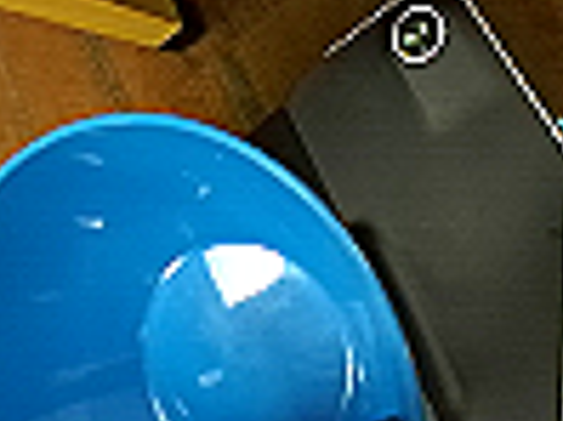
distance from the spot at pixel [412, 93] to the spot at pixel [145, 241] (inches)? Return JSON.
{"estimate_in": 15.4}

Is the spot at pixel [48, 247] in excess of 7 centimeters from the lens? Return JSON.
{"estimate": true}

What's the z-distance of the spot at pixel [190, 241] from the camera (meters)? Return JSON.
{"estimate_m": 0.193}

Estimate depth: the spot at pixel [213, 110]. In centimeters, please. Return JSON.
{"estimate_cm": 99.9}

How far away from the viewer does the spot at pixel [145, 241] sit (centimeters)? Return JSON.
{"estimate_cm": 18.9}

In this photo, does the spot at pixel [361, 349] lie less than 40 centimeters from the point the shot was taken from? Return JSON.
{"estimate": true}

